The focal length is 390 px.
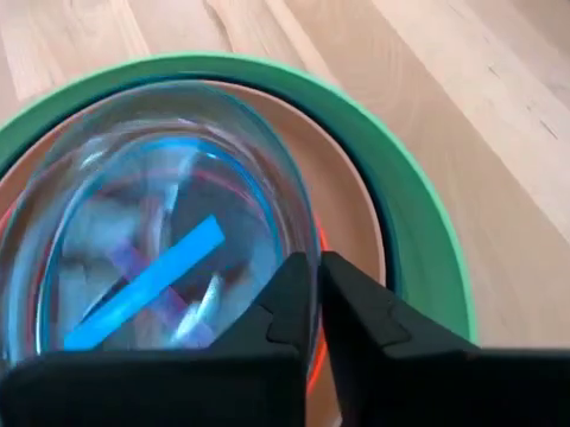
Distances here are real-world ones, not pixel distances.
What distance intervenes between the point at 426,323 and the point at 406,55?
7.97 inches

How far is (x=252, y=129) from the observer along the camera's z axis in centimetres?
16.8

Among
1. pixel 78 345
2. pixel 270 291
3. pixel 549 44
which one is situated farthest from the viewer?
pixel 549 44

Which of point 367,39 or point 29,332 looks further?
point 367,39

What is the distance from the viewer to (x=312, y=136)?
0.169 meters

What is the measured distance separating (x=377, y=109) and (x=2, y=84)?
24.9 cm

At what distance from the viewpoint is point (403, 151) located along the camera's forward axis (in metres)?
0.158

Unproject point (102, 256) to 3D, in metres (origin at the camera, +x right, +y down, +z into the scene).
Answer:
(-0.081, 0.019, 0.169)

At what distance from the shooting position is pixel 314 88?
0.176m

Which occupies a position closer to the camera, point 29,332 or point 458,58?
point 29,332

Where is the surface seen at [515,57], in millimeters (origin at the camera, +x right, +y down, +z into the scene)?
(130, -88, 220)

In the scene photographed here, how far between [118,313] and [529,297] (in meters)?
0.181

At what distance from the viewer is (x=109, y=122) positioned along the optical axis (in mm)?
180

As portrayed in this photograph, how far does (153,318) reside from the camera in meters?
0.156

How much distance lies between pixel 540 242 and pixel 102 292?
0.201 metres

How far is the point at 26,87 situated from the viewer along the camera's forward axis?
9.90 inches

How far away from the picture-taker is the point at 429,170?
203 mm

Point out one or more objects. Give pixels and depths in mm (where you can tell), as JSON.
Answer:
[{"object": "translucent blue plate", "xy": [156, 214], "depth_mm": 170}, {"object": "brown plate", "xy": [350, 178], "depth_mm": 162}, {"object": "dark teal ring", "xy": [392, 252]}]
